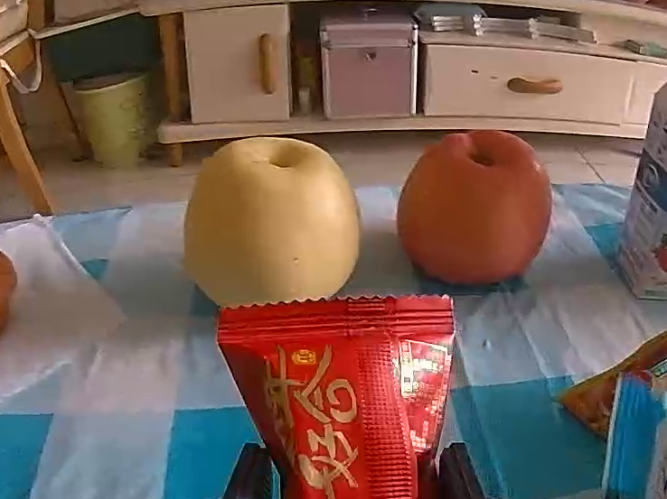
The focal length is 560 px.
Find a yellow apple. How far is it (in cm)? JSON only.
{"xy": [272, 221], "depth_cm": 21.1}
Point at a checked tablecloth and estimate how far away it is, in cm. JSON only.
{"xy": [69, 446], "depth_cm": 19.6}
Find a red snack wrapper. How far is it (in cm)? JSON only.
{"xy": [348, 446], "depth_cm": 10.3}
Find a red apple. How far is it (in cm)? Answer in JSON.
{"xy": [474, 206], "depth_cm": 23.7}
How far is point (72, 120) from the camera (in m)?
1.295
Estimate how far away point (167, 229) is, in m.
0.308
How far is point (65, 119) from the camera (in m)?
1.298
